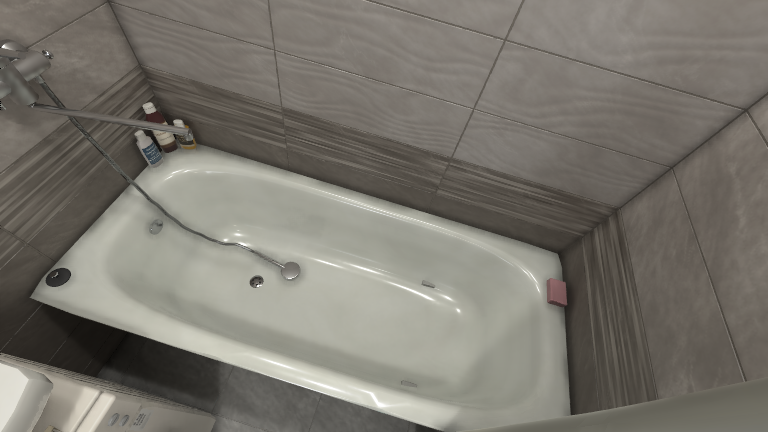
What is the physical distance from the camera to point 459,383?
52.27 inches

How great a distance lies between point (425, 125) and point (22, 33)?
1.036 m

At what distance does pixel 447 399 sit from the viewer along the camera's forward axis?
1209 mm

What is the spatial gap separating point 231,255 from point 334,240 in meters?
0.471

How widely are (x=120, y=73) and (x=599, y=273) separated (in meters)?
1.700

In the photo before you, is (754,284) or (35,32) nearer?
(754,284)

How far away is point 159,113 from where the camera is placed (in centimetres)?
121.7

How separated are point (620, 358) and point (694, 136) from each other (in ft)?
2.020

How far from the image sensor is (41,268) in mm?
1013

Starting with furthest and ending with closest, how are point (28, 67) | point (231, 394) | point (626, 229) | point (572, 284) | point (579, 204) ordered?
point (231, 394) → point (572, 284) → point (579, 204) → point (626, 229) → point (28, 67)

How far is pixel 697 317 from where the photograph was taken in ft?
2.424

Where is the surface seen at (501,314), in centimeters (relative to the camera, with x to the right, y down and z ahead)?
(49.0, 41.1, 138.6)

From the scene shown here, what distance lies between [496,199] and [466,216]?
15.8 cm

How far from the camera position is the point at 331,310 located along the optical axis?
1.457 m

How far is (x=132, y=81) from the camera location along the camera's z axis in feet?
3.703

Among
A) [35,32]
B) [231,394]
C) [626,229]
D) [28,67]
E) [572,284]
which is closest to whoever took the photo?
[28,67]

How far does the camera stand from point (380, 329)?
1.443 m

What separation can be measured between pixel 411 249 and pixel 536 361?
62.6cm

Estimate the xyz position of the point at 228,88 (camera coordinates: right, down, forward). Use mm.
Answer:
(-524, -430, 1120)

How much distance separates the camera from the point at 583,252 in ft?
4.028

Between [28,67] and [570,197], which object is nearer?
[28,67]

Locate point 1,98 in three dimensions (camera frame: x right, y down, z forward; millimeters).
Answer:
(-841, -258, 731)

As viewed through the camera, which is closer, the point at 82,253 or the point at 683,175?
the point at 683,175
